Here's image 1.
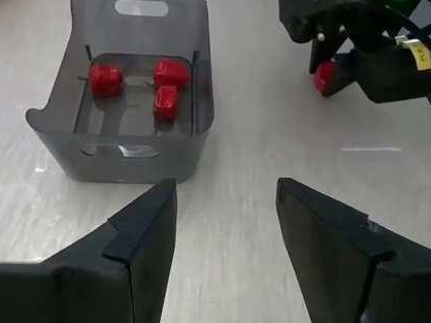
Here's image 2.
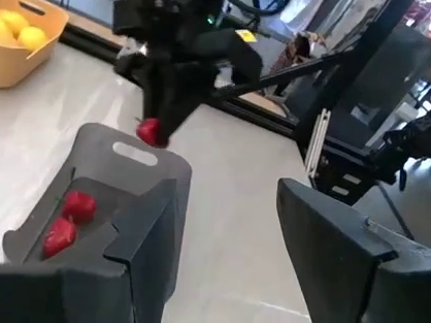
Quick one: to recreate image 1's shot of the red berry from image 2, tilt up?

no

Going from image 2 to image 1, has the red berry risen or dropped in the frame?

risen

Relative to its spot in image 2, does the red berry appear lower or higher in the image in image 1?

higher

